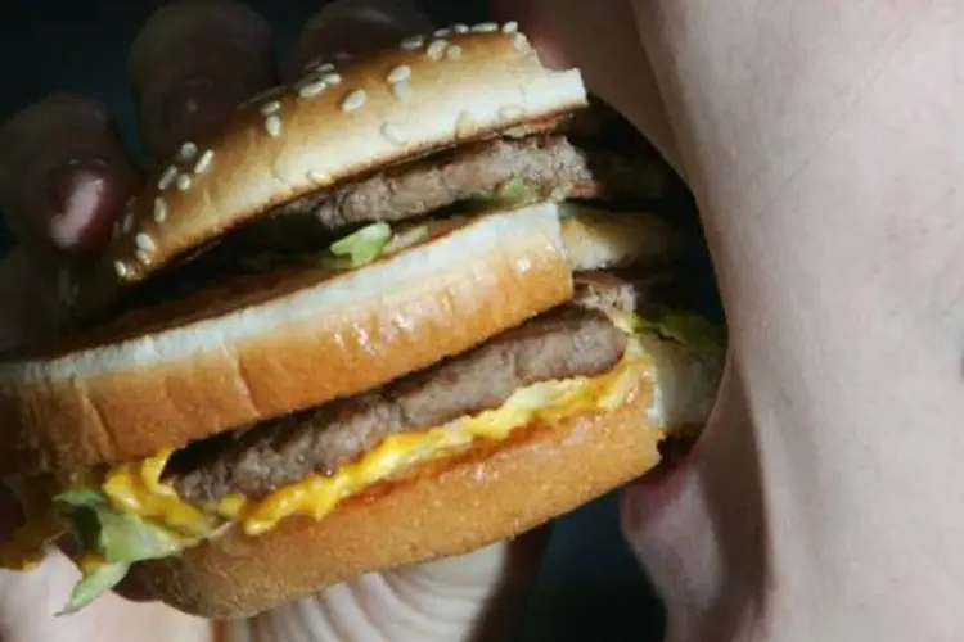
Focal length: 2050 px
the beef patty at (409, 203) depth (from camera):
32.0cm
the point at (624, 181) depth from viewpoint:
33.6cm
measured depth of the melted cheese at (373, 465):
31.2cm
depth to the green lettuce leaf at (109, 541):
32.0cm
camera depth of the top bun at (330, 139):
31.1cm
